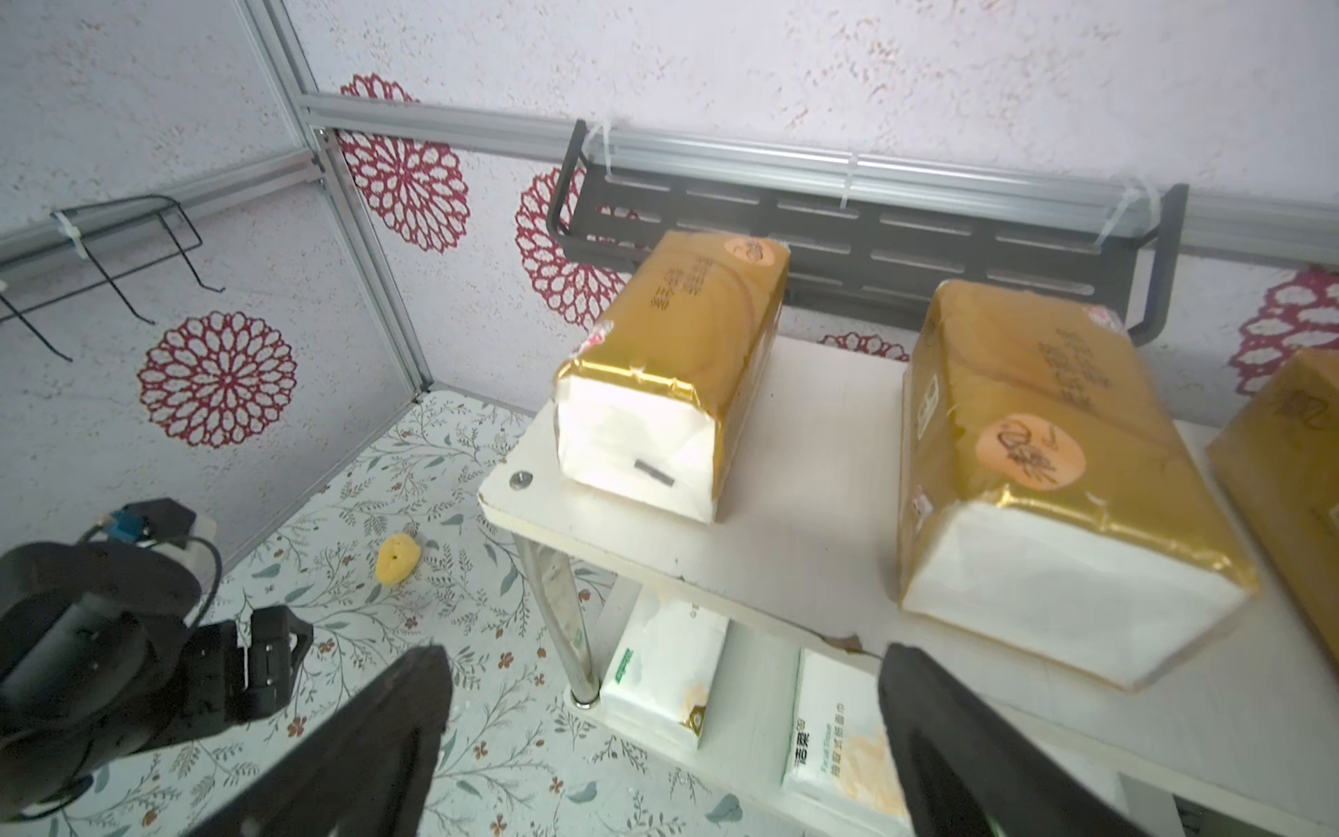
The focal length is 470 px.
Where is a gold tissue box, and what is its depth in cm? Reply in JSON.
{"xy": [657, 381], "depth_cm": 19.2}
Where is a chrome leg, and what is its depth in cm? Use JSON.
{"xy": [546, 565], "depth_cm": 29.3}
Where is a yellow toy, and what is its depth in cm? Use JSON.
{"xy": [397, 559], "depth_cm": 59.1}
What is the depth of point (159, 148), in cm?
50.7
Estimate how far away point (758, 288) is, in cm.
25.5
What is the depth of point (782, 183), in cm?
43.2
